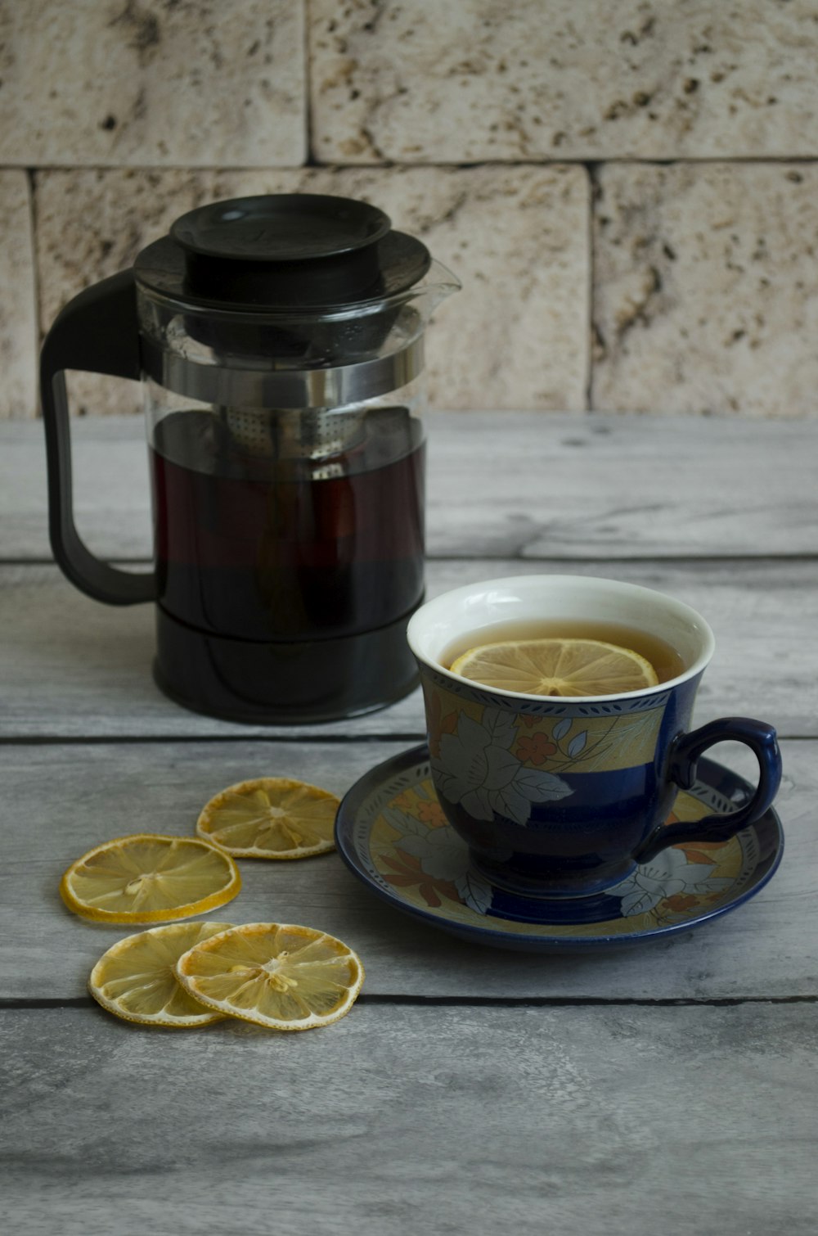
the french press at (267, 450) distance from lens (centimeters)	74
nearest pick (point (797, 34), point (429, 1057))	point (429, 1057)
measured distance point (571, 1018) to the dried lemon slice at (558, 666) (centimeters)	11
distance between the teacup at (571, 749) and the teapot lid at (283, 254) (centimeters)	20
